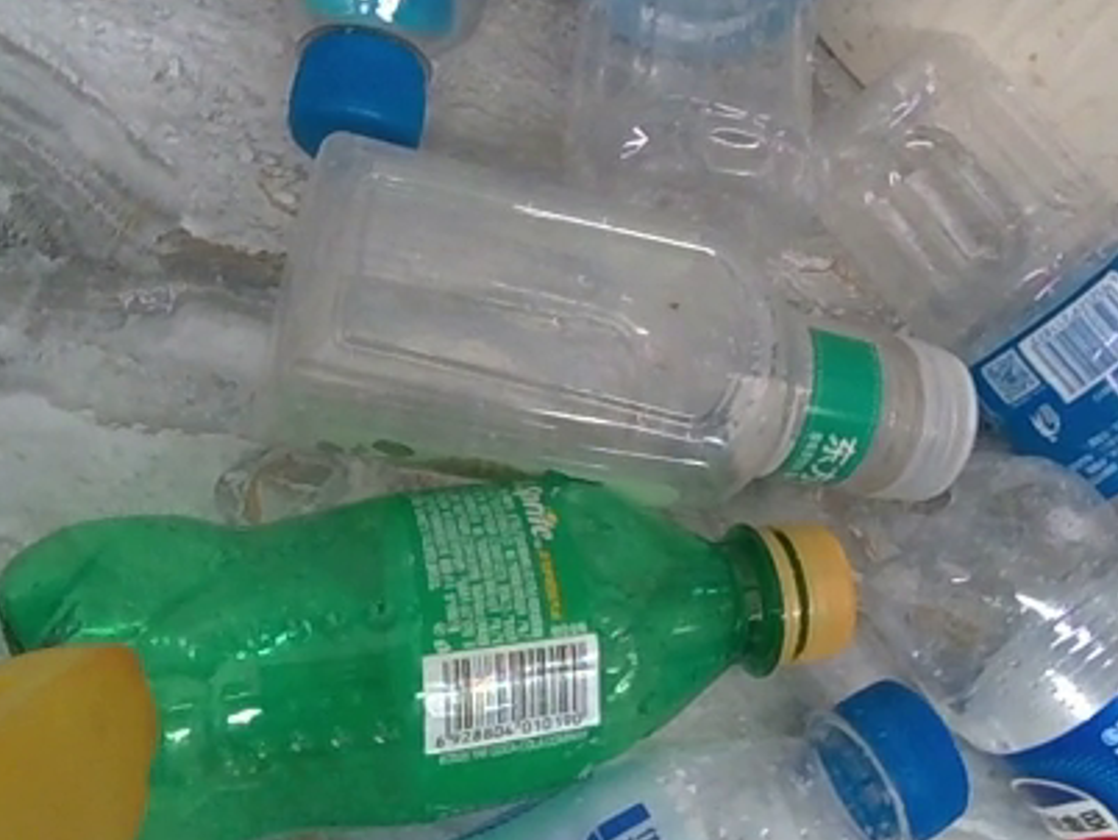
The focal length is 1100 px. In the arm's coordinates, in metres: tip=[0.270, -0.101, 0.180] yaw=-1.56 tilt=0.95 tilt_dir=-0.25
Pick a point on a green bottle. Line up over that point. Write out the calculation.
Green bottle: at (385, 671)
Where the gripper would land: (479, 764)
Offset right in the picture ≈ -0.018 m
Offset up in the picture ≈ 0.013 m
Picture right, in the arm's axes = (cos(yaw), sin(yaw)) = (cos(-1.56), sin(-1.56)) = (0.011, -1.000)
Picture up, in the arm's axes = (-sin(yaw), cos(yaw)) = (1.000, 0.011)
Move = offset right × picture right + offset up × picture up = -0.018 × (0.011, -1.000) + 0.013 × (1.000, 0.011) = (0.013, 0.018) m
Goal = tip + move = (0.270, -0.101) + (0.013, 0.018) = (0.283, -0.083) m
Length of the move = √(0.013² + 0.018²) = 0.022 m
Lined up before moving (within 0.02 m)? 0.022 ≥ 0.02, so no
